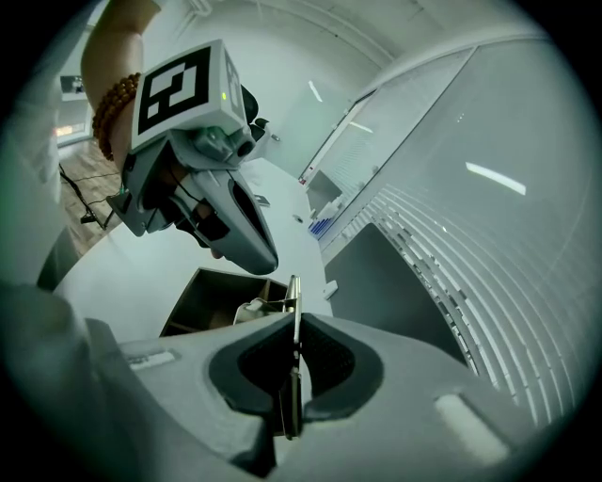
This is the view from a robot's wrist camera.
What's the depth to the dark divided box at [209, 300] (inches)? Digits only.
8.8
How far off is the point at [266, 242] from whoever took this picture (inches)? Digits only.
5.4
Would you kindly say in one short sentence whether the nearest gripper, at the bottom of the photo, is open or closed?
It is closed on a thin, shiny object.
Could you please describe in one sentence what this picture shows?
A fisheye view of a bright room shows a gripper in the foreground, a person's arm with a beaded bracelet beside a second grey gripper bearing a black-and-white marker, and a white table with a dark divided box on it.
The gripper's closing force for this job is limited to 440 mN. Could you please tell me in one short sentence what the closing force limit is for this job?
The closing force limit is 440 mN.
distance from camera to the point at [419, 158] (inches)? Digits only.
14.1
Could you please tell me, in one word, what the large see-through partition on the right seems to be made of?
Glass
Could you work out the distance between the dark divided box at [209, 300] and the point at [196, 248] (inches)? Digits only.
6.0
